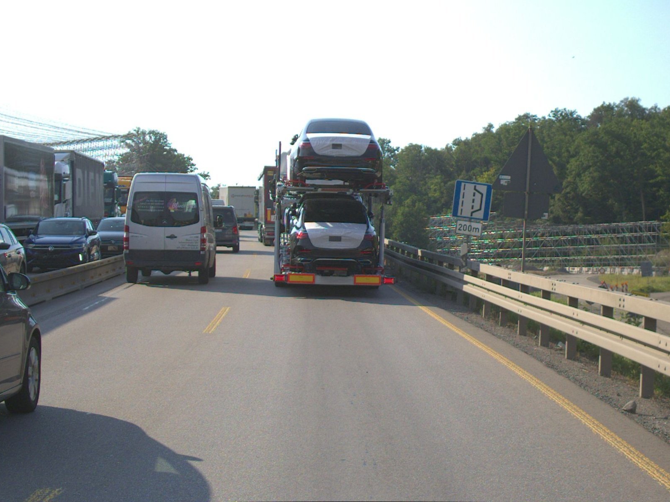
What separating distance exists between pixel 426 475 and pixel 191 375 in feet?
20.2

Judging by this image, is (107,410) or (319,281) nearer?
(107,410)

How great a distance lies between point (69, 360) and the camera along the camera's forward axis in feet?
52.2

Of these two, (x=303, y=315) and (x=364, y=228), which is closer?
(x=303, y=315)

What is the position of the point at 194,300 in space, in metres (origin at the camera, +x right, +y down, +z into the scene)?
(-2.70, 0.95, 27.46)

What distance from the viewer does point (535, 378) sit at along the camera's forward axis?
14.8 m

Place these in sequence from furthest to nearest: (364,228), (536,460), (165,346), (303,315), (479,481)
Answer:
(364,228), (303,315), (165,346), (536,460), (479,481)

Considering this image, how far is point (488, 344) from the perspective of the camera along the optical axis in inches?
743

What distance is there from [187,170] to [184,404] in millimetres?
21207

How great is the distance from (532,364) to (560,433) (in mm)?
5445

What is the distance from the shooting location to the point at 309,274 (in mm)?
29314

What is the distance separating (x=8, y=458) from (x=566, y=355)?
395 inches

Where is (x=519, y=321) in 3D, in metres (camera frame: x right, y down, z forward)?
(3.02, 1.16, 23.55)

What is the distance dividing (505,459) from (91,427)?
325cm

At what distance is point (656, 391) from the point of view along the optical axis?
1357 cm

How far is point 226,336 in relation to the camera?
1937 cm

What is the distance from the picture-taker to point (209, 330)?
66.2ft

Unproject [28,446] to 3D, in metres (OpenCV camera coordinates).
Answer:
(-2.14, 1.36, 10.04)

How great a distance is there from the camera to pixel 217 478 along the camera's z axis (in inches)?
344

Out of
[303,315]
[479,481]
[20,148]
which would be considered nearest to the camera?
[479,481]

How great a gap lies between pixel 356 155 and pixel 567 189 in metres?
6.59

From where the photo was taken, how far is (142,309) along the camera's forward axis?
2450 centimetres

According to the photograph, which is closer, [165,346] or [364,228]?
[165,346]
